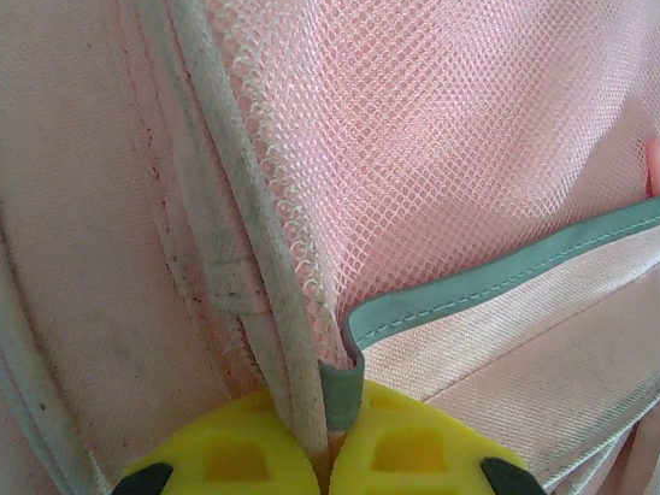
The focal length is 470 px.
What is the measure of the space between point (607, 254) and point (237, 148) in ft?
0.43

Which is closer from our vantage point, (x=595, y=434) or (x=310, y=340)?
(x=310, y=340)

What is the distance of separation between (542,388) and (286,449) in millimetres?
89

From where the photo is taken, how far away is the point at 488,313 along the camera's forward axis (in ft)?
0.40

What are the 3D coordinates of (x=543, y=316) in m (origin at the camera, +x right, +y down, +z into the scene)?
(0.060, 0.019, 0.135)

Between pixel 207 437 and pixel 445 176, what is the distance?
7.4cm

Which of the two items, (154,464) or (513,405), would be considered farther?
(513,405)

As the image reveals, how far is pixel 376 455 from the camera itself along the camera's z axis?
0.230ft

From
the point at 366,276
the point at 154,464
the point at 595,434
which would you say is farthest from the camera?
the point at 595,434

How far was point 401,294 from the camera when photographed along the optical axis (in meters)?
0.10

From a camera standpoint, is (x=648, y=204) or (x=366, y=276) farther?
(x=648, y=204)

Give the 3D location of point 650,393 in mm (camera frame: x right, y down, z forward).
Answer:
(97, 44, 146)

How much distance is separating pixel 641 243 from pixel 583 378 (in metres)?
0.06

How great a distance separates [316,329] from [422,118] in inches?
2.24

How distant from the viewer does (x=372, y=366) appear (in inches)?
4.02

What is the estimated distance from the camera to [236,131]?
0.07m

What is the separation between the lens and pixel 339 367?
76mm

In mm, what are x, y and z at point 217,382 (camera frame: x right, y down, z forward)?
(-22, 27, 94)

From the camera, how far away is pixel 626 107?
157 millimetres

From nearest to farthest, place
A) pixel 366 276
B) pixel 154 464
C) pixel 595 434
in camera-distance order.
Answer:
pixel 154 464
pixel 366 276
pixel 595 434

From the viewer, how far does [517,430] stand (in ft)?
0.40

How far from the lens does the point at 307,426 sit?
0.07m

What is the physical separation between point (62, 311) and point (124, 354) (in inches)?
0.59
